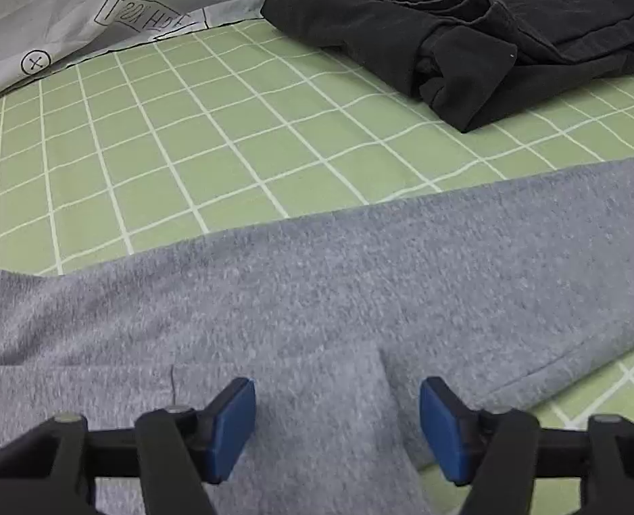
Determine whether point <374, 185> is located at a distance greater than 100 millimetres from the camera. Return a boolean. true
What depth would a depth sensor at the camera report for point <42, 347>? Report lengths in mm. Number only. 192
Depth of point <455, 149> from the viewer? Report lengths in mm. Number only. 281
Straight-line distance, point <374, 185> to point <536, 78>? Report lengths in mm. Number only. 154
What's the camera's distance to point <113, 297>? Report lengths in mm. Number only. 209
Which is farther out, point <286, 375> or point <536, 78>? point <536, 78>
How distant is point <404, 292> from point <42, 347>? Report lengths in mm. Number only. 158
